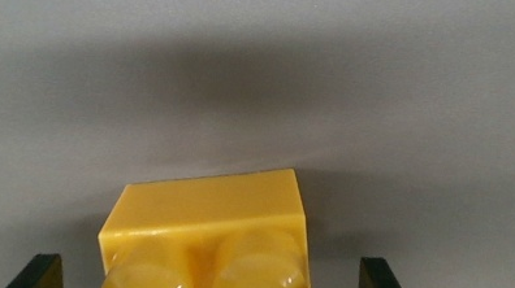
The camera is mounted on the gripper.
- the yellow block fingertip range: 0.7 inches
